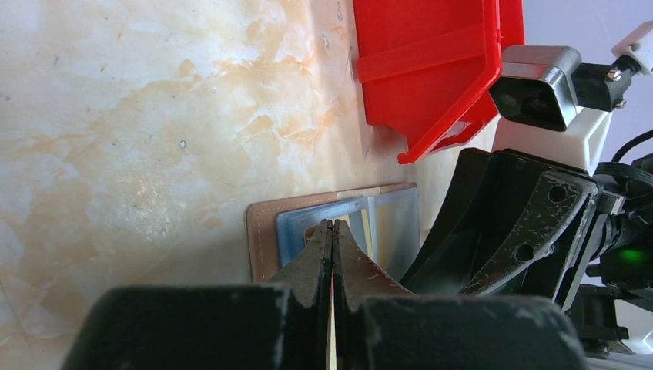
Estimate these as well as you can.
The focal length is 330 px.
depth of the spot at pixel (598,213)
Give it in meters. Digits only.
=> 0.167
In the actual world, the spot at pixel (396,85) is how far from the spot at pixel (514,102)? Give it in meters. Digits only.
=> 0.066
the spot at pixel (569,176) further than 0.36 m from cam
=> No
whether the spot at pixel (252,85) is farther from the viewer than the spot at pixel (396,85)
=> No
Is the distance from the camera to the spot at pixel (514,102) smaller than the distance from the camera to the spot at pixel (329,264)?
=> No
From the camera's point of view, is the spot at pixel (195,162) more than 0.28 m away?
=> No
